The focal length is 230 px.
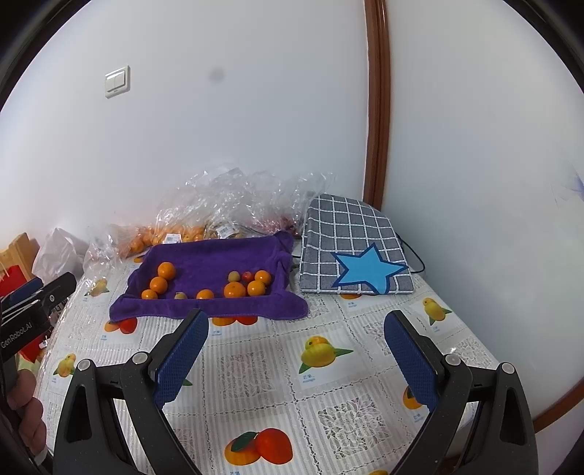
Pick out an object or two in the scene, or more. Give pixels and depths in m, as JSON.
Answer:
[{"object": "purple towel", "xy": [215, 256], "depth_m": 0.528}, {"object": "blue star", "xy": [369, 268], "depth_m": 0.458}, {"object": "fruit-print cloth", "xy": [256, 369], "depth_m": 0.291}]

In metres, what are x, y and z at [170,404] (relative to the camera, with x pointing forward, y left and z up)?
(0.223, 0.176, -0.219)

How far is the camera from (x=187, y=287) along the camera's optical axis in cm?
43.3

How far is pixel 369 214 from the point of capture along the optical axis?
593 millimetres

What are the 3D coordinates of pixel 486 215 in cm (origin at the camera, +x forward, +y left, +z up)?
(34.4, -40.4, 6.8)

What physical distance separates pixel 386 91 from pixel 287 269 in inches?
24.30

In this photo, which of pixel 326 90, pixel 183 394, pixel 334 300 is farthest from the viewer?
pixel 326 90

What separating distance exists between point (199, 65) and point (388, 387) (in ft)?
2.717

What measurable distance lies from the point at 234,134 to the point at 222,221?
10.02 inches

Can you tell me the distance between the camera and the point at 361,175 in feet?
2.415

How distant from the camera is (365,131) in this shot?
656mm

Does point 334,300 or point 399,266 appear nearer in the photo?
point 334,300

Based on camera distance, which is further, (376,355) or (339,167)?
(339,167)

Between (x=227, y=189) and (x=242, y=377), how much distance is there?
19.50 inches

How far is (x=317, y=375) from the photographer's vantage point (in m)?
0.282

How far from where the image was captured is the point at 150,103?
0.444 m

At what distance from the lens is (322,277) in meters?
0.438

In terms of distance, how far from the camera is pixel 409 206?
602 mm
